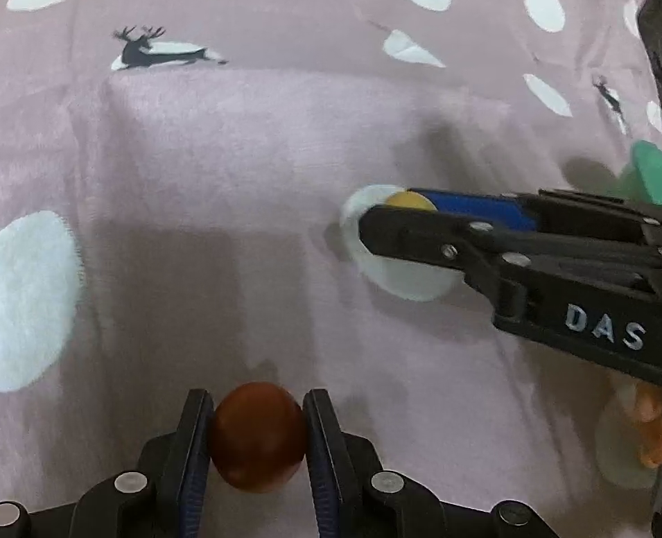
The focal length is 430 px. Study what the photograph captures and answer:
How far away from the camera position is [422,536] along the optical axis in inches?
2.52

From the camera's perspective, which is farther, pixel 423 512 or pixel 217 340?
pixel 217 340

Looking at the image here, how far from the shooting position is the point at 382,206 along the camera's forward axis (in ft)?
0.513

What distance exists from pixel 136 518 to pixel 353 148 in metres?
0.214

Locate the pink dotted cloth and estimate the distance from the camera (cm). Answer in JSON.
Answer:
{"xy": [192, 163], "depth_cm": 19.5}

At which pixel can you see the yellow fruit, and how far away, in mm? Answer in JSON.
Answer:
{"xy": [404, 197], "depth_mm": 164}

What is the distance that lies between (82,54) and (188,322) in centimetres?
20.7

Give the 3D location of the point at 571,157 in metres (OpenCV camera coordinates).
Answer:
(0.231, -0.105, 0.349)

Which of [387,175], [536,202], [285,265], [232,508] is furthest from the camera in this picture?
[387,175]

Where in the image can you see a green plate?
(654,168)

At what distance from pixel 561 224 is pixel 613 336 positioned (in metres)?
0.089

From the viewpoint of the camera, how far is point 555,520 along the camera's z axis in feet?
0.541

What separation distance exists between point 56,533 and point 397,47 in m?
0.356

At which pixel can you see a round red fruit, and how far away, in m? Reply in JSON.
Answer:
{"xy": [258, 445], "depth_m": 0.101}

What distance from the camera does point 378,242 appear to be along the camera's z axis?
15.6 centimetres

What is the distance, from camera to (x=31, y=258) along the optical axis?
0.423 ft

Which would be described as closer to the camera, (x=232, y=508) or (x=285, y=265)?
(x=232, y=508)

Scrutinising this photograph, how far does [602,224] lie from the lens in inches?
5.55

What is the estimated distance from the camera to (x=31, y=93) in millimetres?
192

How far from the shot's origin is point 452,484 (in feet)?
0.535

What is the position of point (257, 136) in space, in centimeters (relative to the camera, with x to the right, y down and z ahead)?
(-3.7, -6.9, 21.3)
